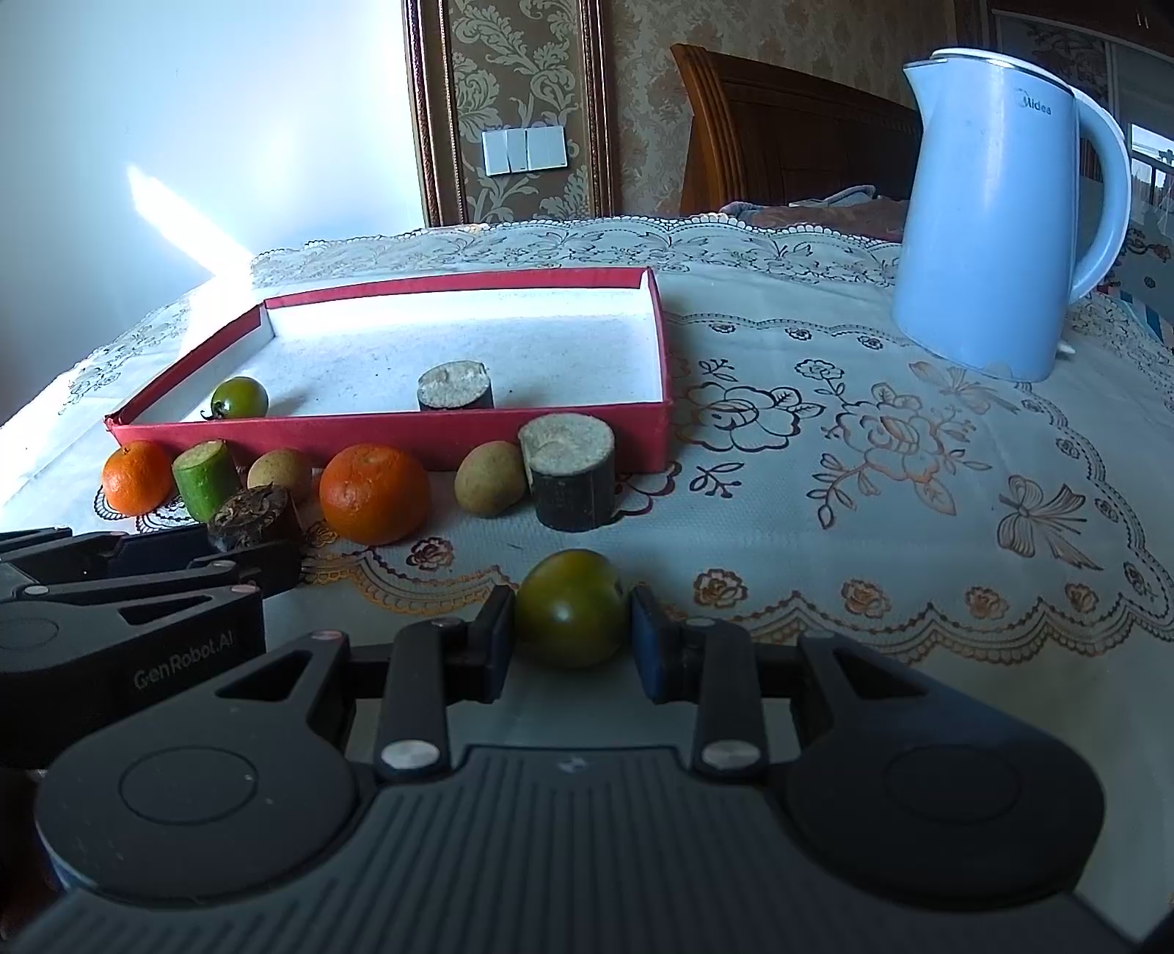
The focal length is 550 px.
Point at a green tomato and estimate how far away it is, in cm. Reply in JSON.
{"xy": [572, 607], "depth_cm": 12.6}
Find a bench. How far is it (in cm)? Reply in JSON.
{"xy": [844, 514], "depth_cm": 19.8}
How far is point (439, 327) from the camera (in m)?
0.38
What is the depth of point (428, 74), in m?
0.76
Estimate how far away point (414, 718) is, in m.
0.07
